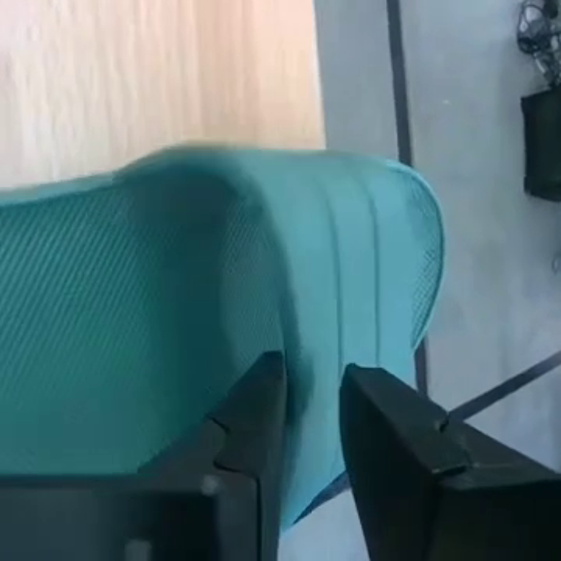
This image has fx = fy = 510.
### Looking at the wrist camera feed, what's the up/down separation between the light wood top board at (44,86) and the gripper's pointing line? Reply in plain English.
About 2.3in up.

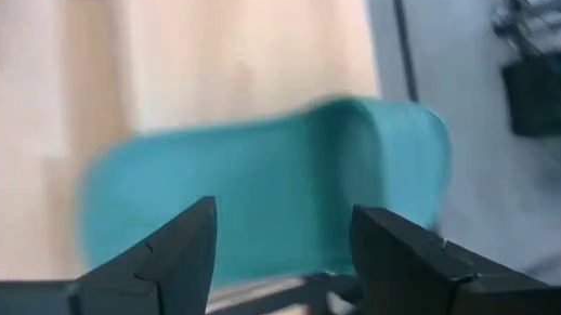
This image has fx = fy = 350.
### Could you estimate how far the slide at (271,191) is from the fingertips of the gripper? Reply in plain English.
Distance is 3.5in.

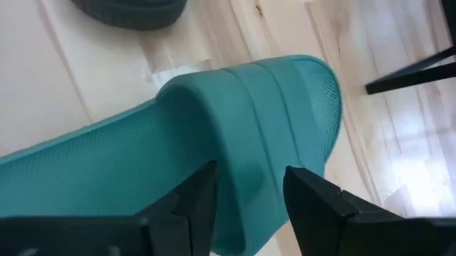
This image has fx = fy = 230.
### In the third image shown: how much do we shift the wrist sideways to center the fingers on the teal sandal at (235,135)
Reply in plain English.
0.3in to the left, roughly.

